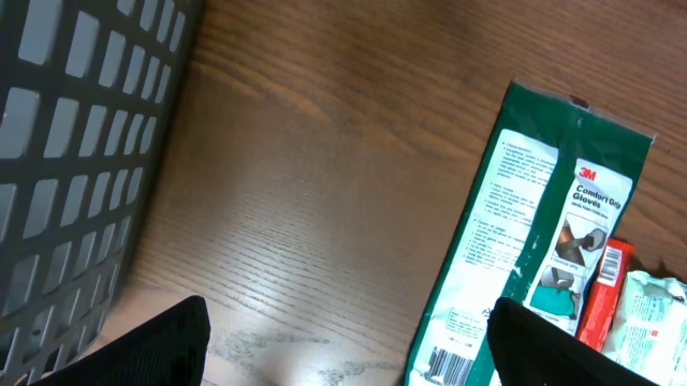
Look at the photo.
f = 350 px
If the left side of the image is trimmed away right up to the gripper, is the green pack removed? no
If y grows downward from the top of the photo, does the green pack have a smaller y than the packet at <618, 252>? yes
